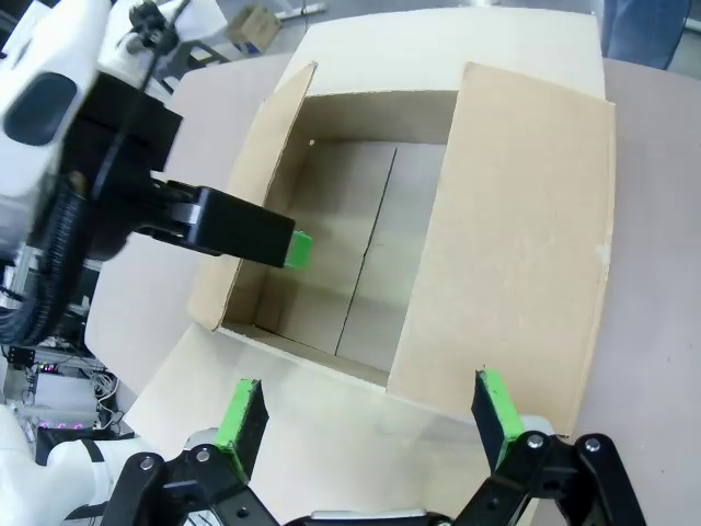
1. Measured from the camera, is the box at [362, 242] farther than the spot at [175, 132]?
yes
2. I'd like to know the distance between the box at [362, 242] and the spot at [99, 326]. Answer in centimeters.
approx. 54.7 centimeters
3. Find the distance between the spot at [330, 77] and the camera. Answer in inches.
approx. 14.8 inches
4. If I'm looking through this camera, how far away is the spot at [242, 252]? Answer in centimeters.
approx. 19.1 centimeters
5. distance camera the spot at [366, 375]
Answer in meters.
approx. 0.315 meters
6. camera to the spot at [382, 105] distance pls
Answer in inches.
approx. 14.3 inches
